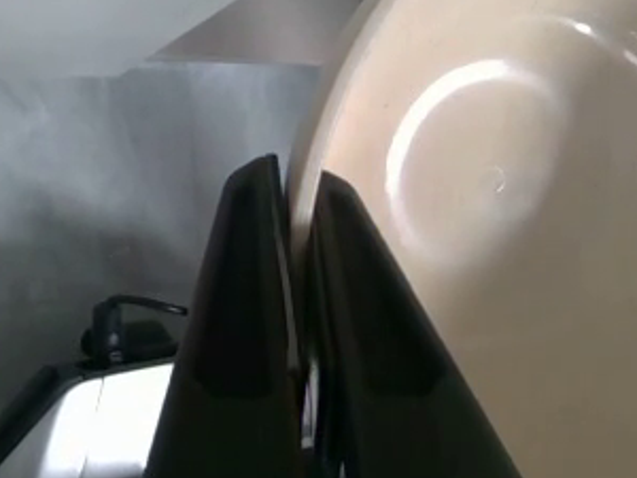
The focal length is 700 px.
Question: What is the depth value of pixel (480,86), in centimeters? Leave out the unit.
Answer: 15.8

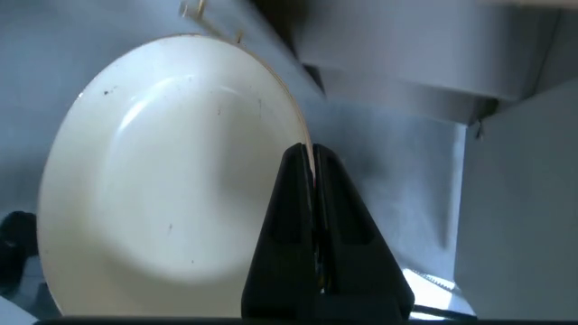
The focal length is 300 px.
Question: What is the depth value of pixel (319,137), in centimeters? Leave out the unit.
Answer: 95.9

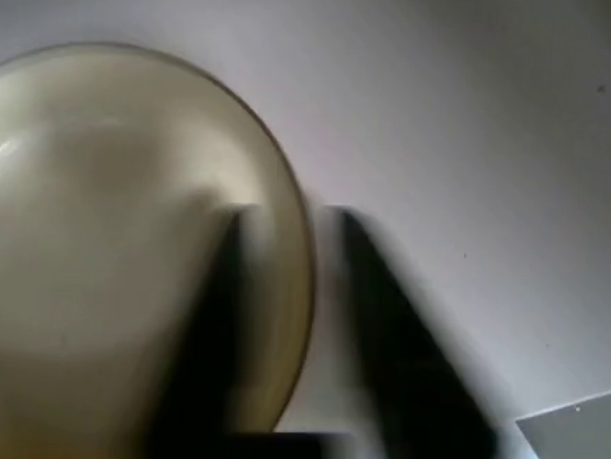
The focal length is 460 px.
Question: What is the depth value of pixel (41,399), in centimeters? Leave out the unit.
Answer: 14.3

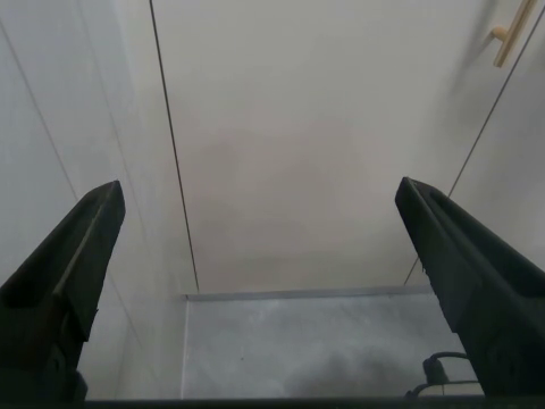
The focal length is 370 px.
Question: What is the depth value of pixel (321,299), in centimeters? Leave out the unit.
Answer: 79.3

